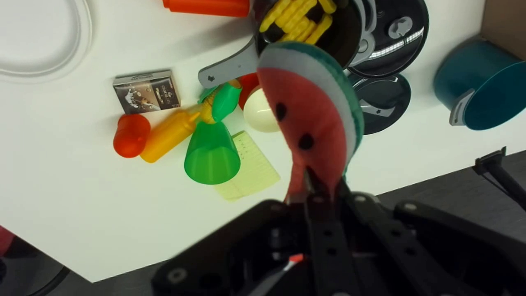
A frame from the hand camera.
- The green cup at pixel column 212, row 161 wider than 10 cm? Reply YES or NO.
- NO
- Which 3D move takes the green cup at pixel column 212, row 161 to the yellow paper at pixel column 256, row 177, stated as camera left/right, up/down and forward/back distances? Give it in centimetres.
- 6.5 cm right, 3.3 cm down, 9.1 cm forward
